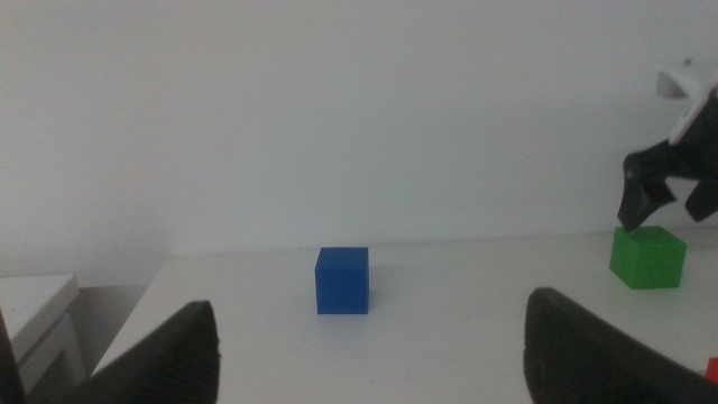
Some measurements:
gripper advance to level with the blue cube	35.1 centimeters
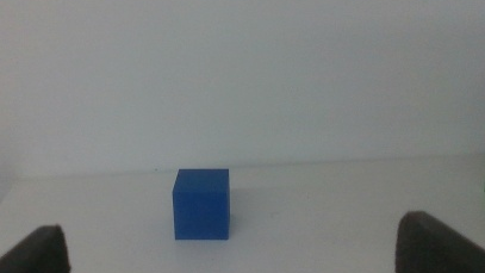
gripper advance to level with the blue cube	35.2 centimeters
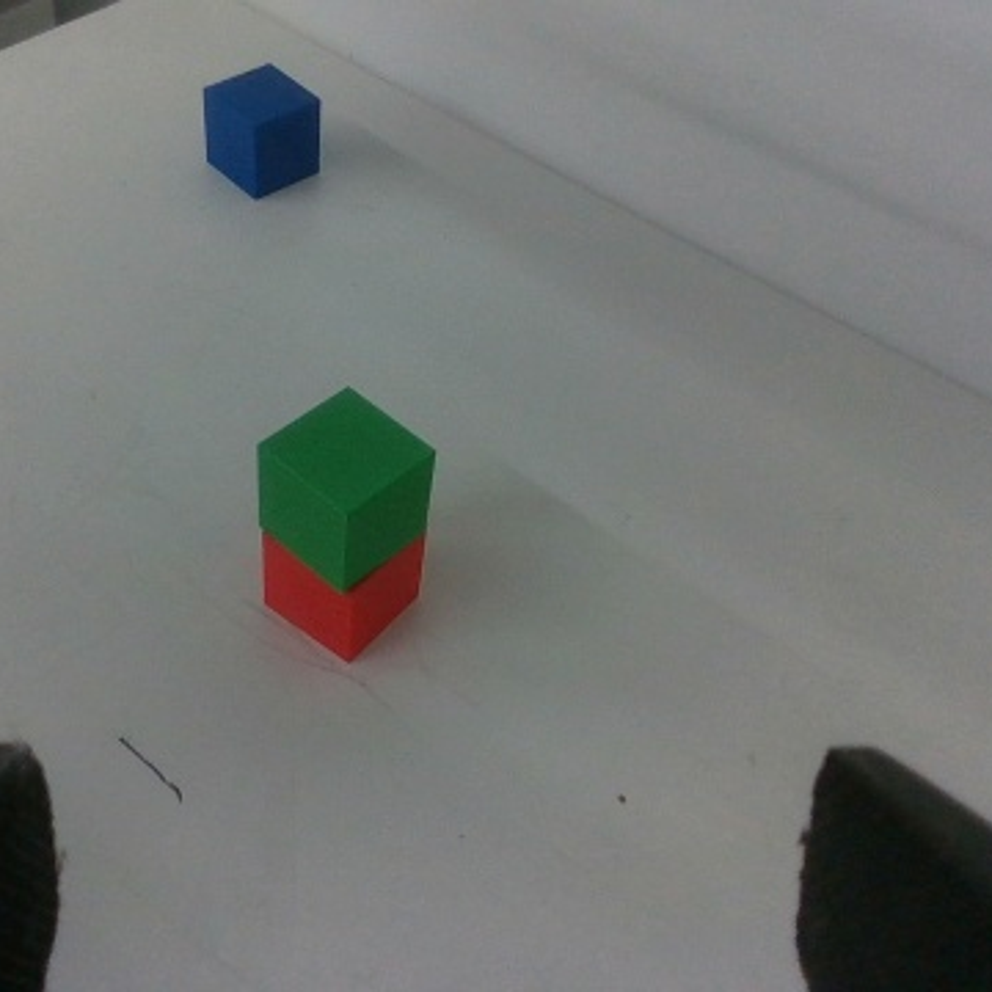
gripper advance to level with the green cube	35.5 centimeters
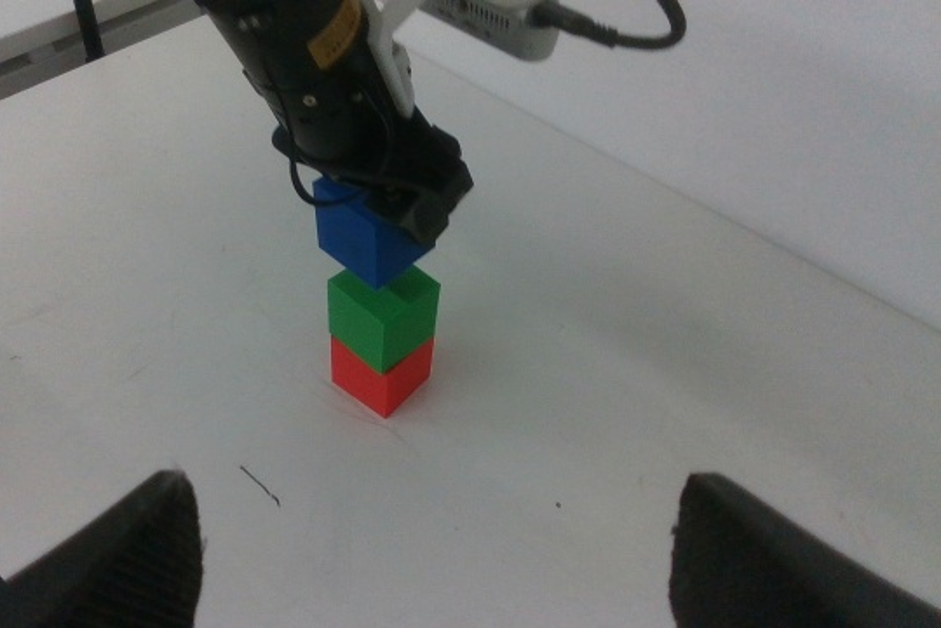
gripper advance to level with the green cube at (382, 320)	33.9 centimeters
